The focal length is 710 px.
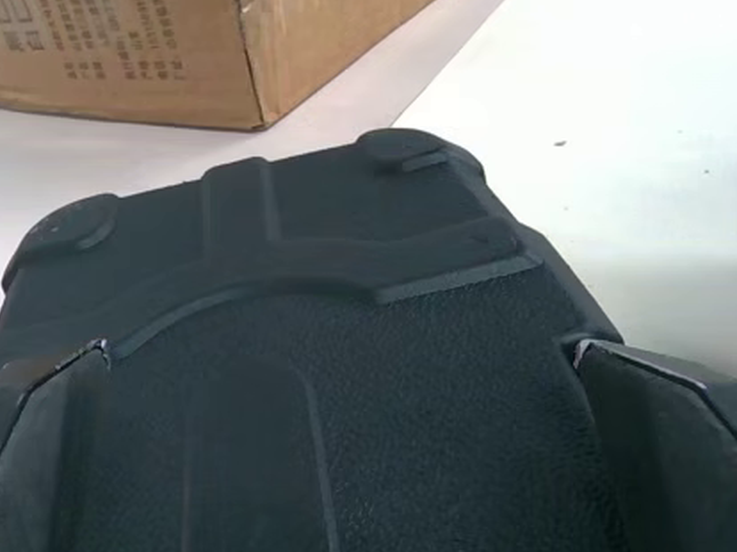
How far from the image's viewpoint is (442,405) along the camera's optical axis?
0.106 meters

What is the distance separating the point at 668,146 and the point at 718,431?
249 mm

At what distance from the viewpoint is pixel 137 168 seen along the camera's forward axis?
353mm

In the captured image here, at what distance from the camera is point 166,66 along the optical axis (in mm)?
368

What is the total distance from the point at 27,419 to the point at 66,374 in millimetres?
13

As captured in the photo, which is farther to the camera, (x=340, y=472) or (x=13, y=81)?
(x=13, y=81)

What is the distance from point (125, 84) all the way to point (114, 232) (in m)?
0.247

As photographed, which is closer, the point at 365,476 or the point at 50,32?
the point at 365,476

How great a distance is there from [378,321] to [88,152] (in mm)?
309

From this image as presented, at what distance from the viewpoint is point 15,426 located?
66mm

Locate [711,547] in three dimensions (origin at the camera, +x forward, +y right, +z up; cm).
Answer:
(7.3, 3.4, -2.8)

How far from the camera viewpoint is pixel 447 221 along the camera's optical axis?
0.491 feet

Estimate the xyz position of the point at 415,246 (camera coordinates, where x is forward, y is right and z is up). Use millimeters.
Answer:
(142, 9, 6)

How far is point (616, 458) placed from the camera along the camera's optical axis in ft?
0.302

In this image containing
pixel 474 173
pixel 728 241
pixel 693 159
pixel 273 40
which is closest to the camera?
pixel 474 173

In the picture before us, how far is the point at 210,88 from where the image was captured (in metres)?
0.363

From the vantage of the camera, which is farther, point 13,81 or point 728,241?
point 13,81

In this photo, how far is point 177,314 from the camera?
134 millimetres

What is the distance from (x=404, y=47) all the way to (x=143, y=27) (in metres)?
0.158

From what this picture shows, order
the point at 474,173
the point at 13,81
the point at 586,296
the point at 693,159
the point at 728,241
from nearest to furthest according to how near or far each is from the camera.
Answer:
the point at 586,296 < the point at 474,173 < the point at 728,241 < the point at 693,159 < the point at 13,81

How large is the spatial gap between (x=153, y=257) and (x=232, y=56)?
217 millimetres

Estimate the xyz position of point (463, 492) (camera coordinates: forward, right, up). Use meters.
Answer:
(0.093, 0.012, -0.029)

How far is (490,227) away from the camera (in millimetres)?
143
